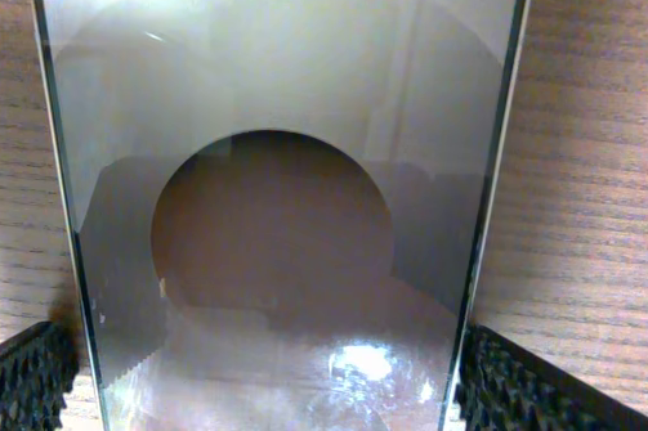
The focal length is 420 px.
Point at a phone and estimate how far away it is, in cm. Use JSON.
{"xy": [278, 98], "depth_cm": 7.0}
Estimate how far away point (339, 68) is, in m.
0.069
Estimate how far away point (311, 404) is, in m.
0.093
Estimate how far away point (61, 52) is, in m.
0.068
